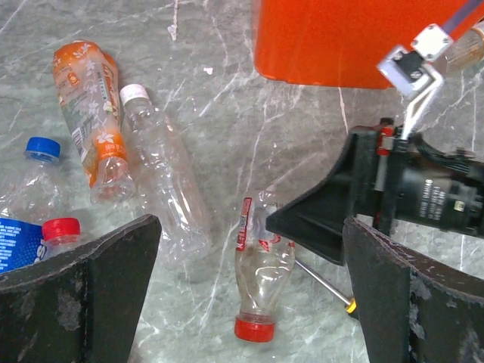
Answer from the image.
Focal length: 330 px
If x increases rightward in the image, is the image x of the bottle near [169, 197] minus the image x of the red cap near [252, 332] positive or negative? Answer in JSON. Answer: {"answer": "negative"}
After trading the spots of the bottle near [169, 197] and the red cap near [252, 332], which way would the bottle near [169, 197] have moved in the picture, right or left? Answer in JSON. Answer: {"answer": "right"}
